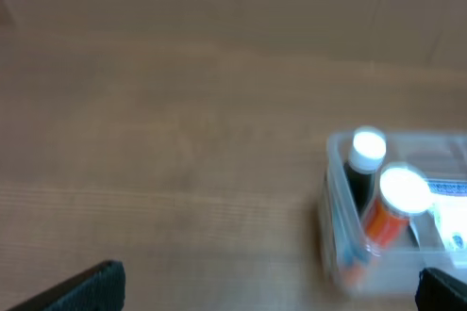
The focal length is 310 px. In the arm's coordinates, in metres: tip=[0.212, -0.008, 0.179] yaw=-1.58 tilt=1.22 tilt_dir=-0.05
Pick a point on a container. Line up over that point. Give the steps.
Container: pixel (460, 160)
Going straight down, the gripper lands: below the picture
Offset right in the picture ≈ 0.219 m
Offset up in the picture ≈ 0.193 m
Picture right, in the arm's axes = (cos(yaw), sin(yaw)) = (cos(-1.58), sin(-1.58)) = (-0.009, -1.000)
Picture up, in the arm's axes = (-sin(yaw), cos(yaw)) = (1.000, -0.009)
Move = offset right · picture right + offset up · picture up = 0.219 · (-0.009, -1.000) + 0.193 · (1.000, -0.009) = (0.191, -0.221) m
Goal = tip + move = (0.212, -0.008) + (0.191, -0.221) = (0.403, -0.229) m
Length of the move = √(0.191² + (-0.221)²) = 0.292 m
Lined up already (within 0.02 m)? 0.292 ≥ 0.02, so no
